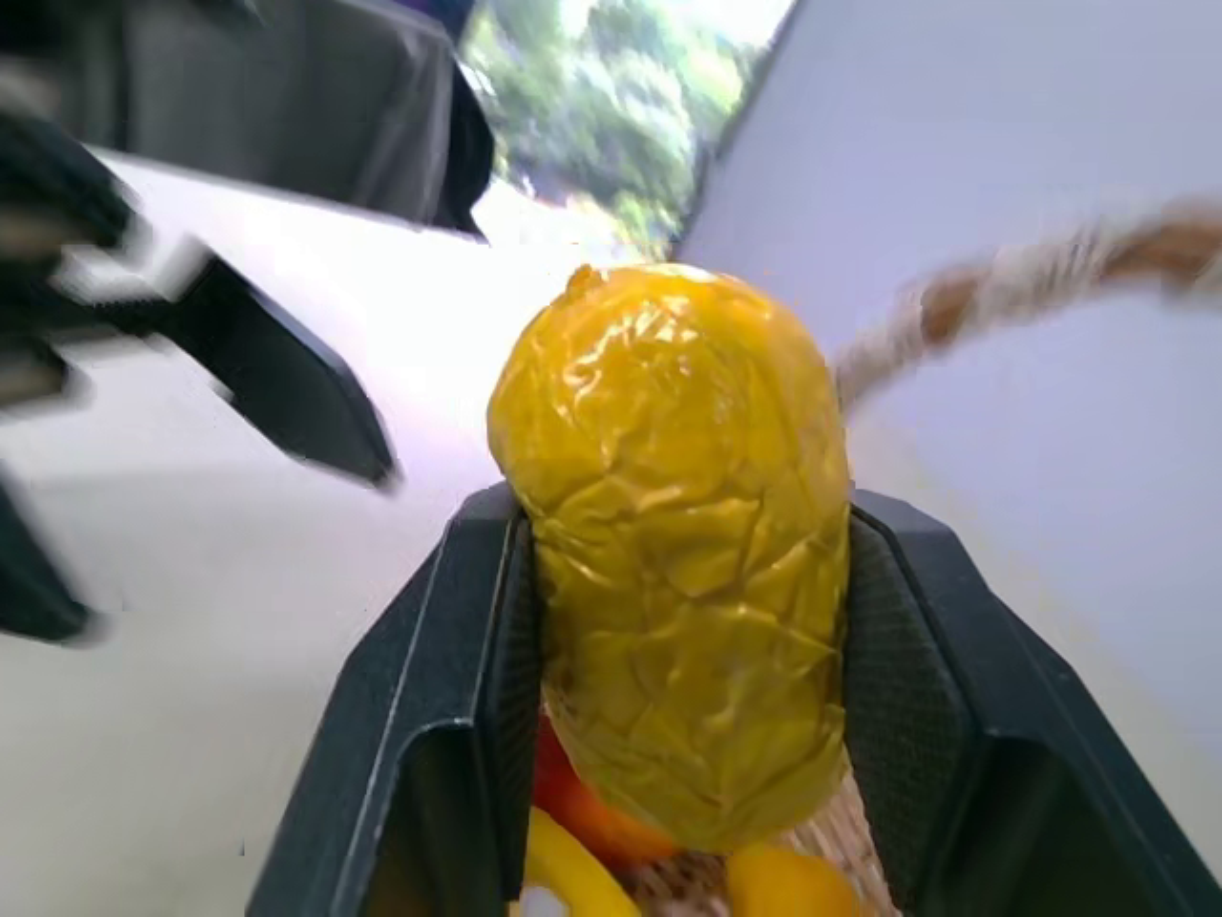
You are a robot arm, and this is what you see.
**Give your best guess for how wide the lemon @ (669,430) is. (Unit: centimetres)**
Probably around 3.3 centimetres.

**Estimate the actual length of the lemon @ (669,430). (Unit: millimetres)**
It's 67 millimetres long.

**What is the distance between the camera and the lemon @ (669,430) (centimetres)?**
It's roughly 7.5 centimetres from the lens.

